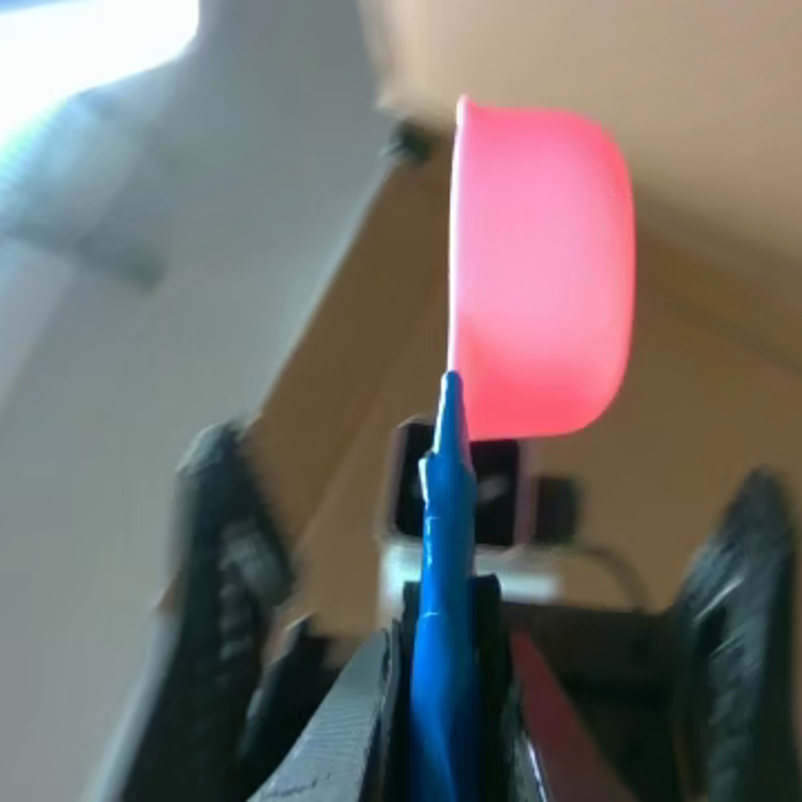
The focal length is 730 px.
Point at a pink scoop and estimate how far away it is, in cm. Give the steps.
Location: (540, 201)
Endpoints: (539, 434), (544, 109)
Apparent size = √((544 − 539)² + (434 − 109)²) = 325 px
Physical size ≈ 6.3 cm
Distance = focal length × physical size ÷ apparent size = 730 × 6.3 ÷ 325 = 14.2 cm
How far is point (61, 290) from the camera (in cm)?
252.6
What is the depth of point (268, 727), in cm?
18.3
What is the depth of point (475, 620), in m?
0.09
